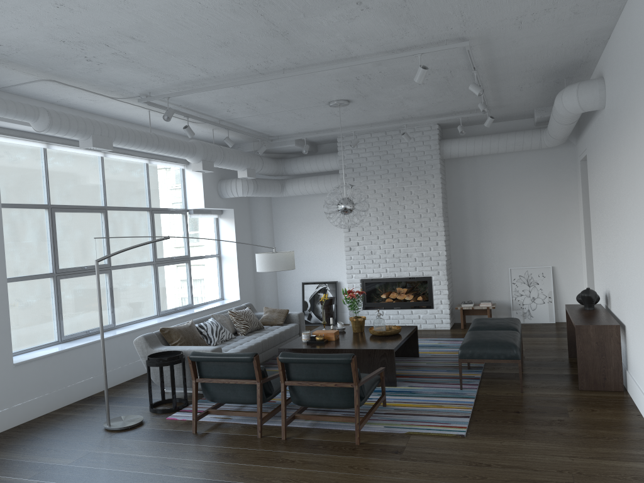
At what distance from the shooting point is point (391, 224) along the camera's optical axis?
8.99 meters

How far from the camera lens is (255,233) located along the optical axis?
33.4 ft

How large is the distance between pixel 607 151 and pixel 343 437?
3.80 metres

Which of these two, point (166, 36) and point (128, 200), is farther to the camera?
point (128, 200)

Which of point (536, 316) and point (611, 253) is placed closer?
point (611, 253)

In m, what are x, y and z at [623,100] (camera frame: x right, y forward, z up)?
(2.46, 4.56, 1.15)

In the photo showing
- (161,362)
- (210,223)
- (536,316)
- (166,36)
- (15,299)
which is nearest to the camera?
(166,36)

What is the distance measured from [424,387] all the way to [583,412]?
1514 millimetres

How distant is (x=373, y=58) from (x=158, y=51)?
1.85 meters

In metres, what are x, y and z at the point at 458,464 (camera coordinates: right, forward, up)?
(0.94, 3.82, -1.53)

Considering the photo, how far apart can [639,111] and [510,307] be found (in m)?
5.44

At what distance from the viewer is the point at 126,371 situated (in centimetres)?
681

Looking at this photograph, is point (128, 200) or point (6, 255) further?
point (128, 200)

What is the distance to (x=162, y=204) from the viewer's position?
40.9m

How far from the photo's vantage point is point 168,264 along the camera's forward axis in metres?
8.29

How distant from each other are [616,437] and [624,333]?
4.70 feet

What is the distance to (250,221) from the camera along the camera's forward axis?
1018 centimetres

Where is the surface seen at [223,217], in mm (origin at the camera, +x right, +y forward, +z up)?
(-1711, 9693, 421)

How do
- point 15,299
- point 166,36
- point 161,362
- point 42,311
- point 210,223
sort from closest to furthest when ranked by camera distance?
point 166,36 < point 161,362 < point 15,299 < point 42,311 < point 210,223

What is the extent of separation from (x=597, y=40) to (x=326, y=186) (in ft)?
16.7

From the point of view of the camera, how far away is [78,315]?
21.2 meters

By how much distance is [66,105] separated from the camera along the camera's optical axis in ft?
20.1

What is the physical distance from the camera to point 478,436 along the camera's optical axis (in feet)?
14.1
